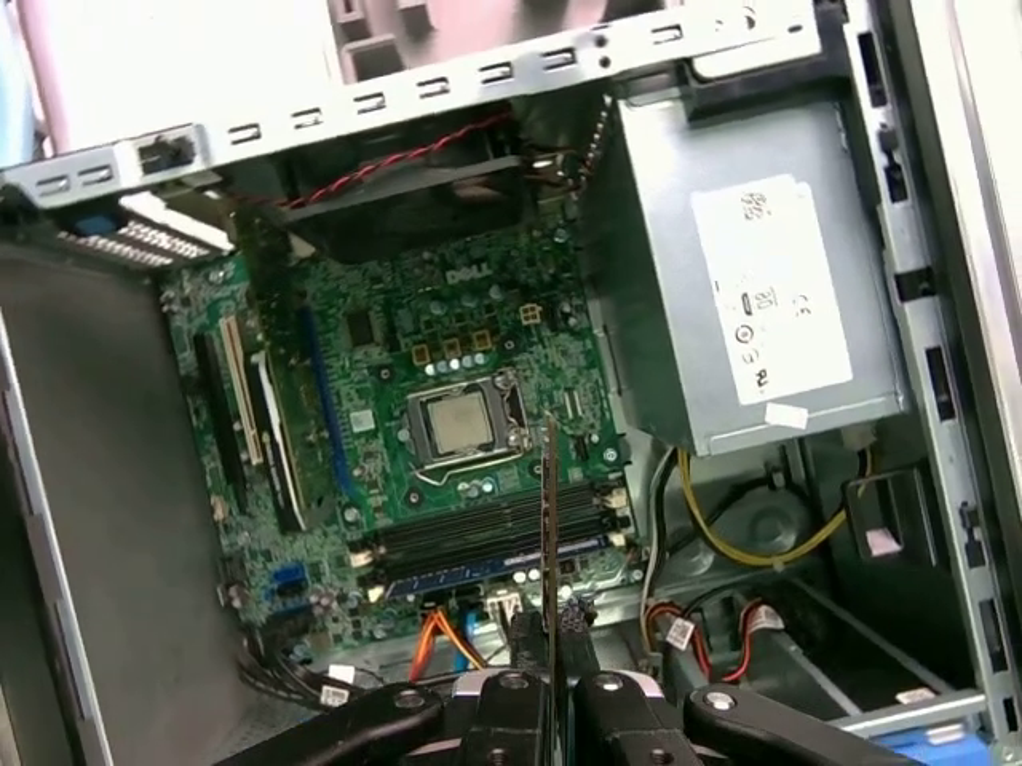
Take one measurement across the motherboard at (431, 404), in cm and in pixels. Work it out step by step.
Real span ~ 24.2 cm
Edge pixels: (199, 452), (601, 369)
Apparent span = sqrt((601 - 199)**2 + (452 - 369)**2) = 410 px
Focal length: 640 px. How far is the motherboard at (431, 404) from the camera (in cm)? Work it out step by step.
Distance = focal length * real span / apparent span = 640 * 24.2 / 410 = 37.8 cm
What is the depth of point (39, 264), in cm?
28.4
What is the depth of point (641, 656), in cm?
38.7
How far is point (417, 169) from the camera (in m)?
0.23
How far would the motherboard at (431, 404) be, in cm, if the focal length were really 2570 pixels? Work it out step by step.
Distance = focal length * real span / apparent span = 2570 * 24.2 / 410 = 151.7 cm
